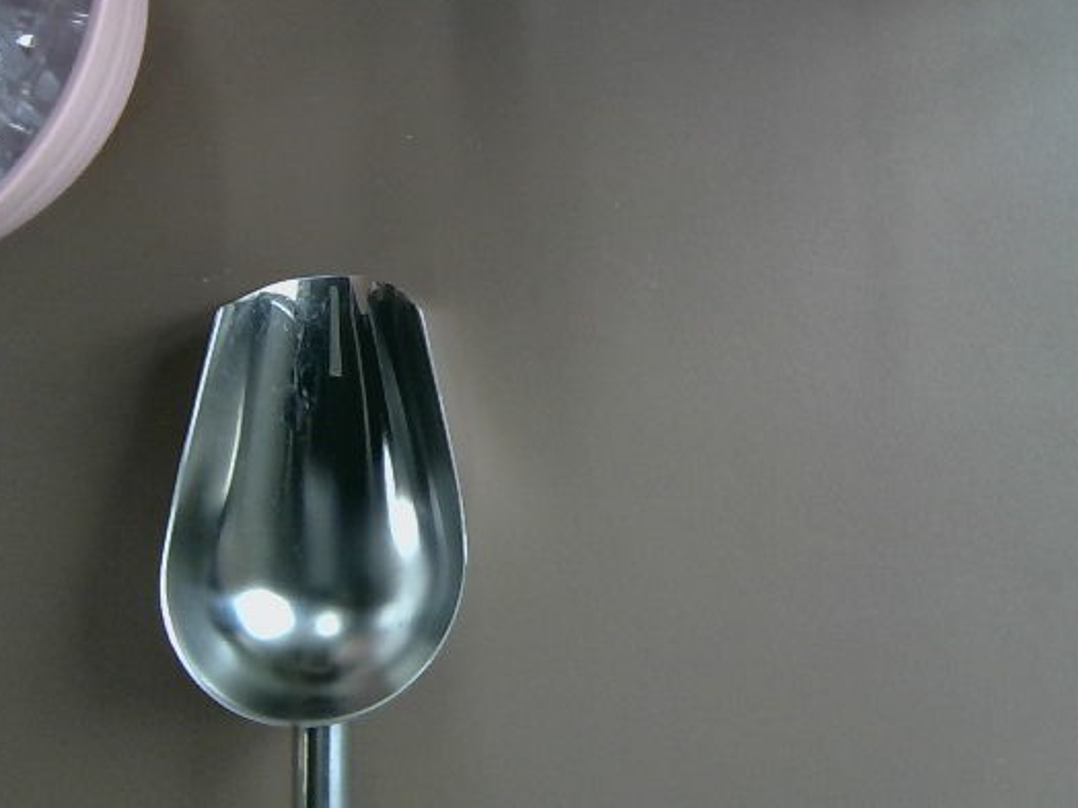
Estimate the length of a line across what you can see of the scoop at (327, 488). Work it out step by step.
Physical span ~ 14.9 cm
Endpoints: (284, 724), (366, 279)
Apparent span = sqrt((366 - 284)**2 + (724 - 279)**2) = 452 px
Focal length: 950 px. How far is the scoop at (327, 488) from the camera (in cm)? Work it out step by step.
Depth = focal length * physical span / apparent span = 950 * 14.9 / 452 = 31.3 cm
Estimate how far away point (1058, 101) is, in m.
0.364
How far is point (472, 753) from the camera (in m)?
0.350
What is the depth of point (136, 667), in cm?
34.1
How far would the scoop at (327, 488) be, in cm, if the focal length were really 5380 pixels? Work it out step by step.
Depth = focal length * physical span / apparent span = 5380 * 14.9 / 452 = 177.3 cm
